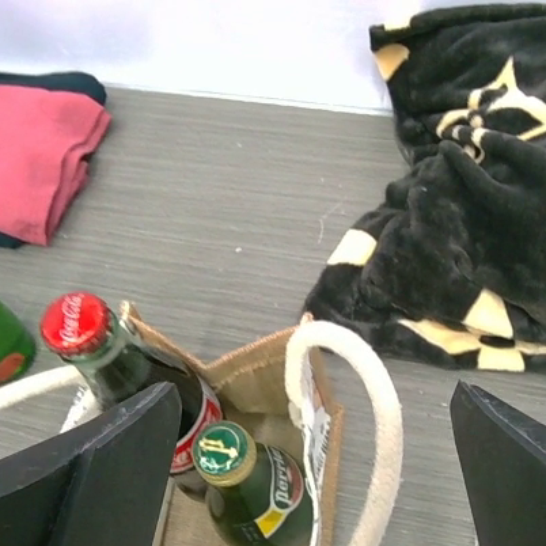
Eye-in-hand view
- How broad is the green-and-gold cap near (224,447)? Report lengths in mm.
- around 28 millimeters
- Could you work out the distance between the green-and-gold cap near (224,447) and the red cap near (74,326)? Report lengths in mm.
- around 82 millimeters
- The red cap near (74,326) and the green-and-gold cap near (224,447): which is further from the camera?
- the green-and-gold cap
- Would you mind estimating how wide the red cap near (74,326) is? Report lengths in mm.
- around 26 millimeters
